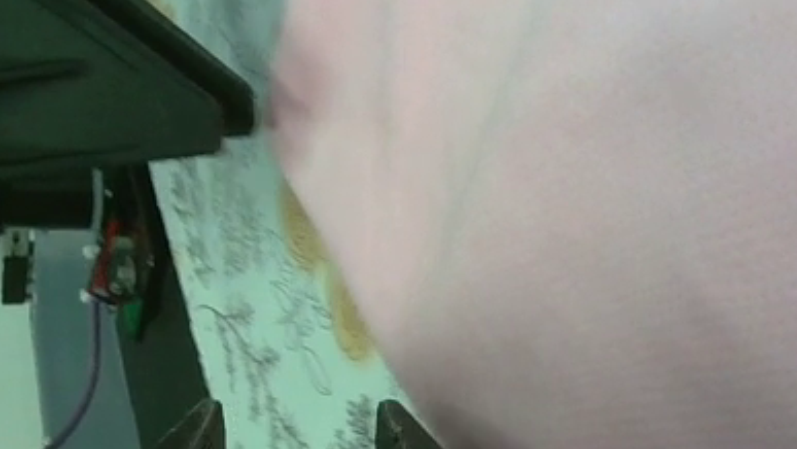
how far in front of the tool tip is the pink fabric at (x=618, y=104), along the approach
In cm, please. 1.1
is the gripper right of the pink fabric at (x=618, y=104)
Yes or no? no
